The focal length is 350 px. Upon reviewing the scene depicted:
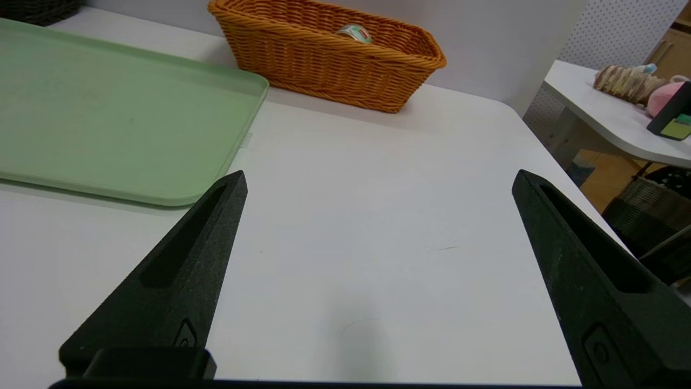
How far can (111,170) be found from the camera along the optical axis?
0.272 m

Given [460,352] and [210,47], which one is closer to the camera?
[460,352]

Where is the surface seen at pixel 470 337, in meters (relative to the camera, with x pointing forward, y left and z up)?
(0.228, -0.080, -0.092)

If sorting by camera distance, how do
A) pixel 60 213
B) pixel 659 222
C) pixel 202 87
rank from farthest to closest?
pixel 659 222 → pixel 202 87 → pixel 60 213

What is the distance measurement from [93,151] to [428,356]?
0.982 feet

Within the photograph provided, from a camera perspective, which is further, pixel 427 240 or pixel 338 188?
pixel 338 188

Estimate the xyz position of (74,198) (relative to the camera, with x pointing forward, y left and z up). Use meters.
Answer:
(0.246, 0.194, -0.001)

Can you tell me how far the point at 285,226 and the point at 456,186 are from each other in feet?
0.639

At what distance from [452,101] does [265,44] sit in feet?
1.042

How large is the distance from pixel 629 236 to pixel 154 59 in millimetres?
1707

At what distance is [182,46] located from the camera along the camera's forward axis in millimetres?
516

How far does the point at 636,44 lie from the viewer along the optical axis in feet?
4.332

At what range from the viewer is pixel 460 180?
15.03 inches

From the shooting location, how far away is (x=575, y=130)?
861 millimetres

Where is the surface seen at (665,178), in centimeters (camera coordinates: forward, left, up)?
(133.7, -122.4, 7.2)

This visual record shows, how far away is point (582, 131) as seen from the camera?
858 mm

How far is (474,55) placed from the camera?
596 mm

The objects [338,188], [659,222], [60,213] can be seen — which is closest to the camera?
[60,213]

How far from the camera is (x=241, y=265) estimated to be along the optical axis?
233 mm

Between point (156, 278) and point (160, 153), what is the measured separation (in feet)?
0.858

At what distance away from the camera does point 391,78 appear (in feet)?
1.424

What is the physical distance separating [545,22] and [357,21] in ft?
0.997
